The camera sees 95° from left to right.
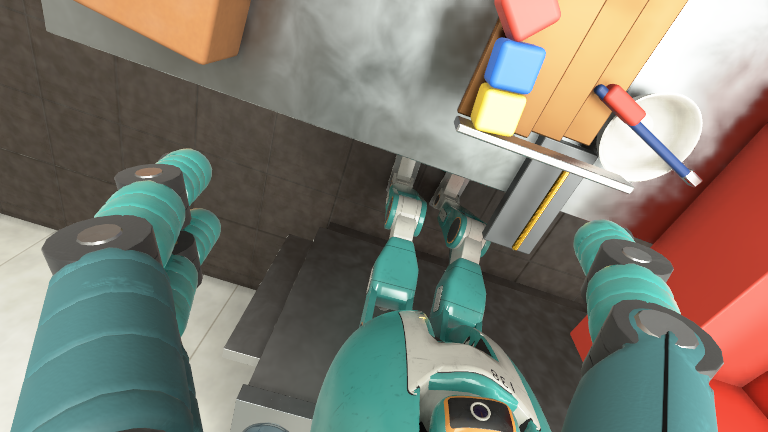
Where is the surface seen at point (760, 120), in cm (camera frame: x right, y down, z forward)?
(43.0, -10.9, 40.1)

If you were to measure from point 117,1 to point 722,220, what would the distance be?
68.2 centimetres

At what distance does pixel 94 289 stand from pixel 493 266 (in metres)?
1.646

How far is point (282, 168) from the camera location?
4.700ft

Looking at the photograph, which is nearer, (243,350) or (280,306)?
(243,350)

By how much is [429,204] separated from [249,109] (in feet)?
2.574

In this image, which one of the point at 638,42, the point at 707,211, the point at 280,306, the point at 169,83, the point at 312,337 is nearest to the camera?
the point at 638,42

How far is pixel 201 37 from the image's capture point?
13.11 inches

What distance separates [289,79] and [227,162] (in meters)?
1.147

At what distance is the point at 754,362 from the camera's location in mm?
588

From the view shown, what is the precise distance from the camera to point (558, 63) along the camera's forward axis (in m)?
0.287

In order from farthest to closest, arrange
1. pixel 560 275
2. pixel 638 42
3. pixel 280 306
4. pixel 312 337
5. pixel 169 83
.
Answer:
pixel 560 275 > pixel 169 83 > pixel 280 306 > pixel 312 337 > pixel 638 42

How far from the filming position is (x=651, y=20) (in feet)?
1.072

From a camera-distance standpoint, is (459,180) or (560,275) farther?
(560,275)

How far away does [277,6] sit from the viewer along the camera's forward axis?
0.385 metres

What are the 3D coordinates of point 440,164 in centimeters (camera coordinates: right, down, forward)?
(7.4, -6.8, 46.3)

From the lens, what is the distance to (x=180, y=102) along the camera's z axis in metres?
1.327

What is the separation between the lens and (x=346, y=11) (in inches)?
15.02

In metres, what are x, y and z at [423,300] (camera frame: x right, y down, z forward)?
(0.144, 0.308, 1.280)

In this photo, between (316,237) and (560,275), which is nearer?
(316,237)

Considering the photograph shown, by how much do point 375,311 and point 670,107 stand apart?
3.127 feet

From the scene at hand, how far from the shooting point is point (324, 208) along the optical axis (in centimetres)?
151.4

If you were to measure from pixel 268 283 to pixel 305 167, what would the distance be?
50.6 centimetres
